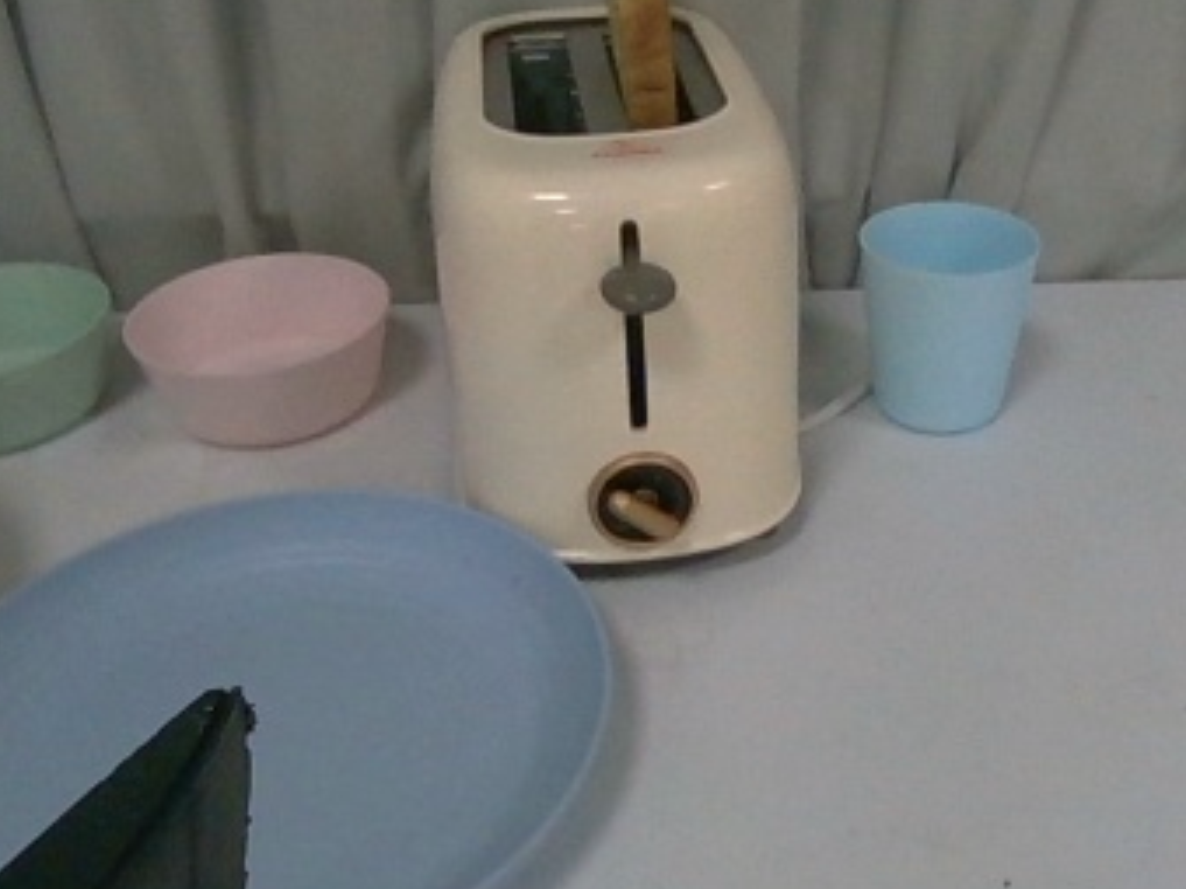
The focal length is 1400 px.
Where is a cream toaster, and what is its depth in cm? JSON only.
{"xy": [620, 264], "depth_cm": 46.6}
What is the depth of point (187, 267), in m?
0.715
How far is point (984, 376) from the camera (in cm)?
59.8
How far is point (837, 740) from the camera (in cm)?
46.0
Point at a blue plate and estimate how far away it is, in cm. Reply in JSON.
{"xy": [418, 656], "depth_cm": 49.2}
